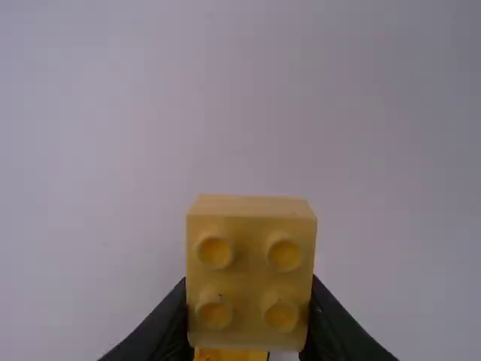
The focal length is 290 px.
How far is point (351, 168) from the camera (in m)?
0.247
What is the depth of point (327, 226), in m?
0.236
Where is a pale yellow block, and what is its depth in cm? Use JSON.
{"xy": [251, 244], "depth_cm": 7.1}
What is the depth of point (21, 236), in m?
0.237
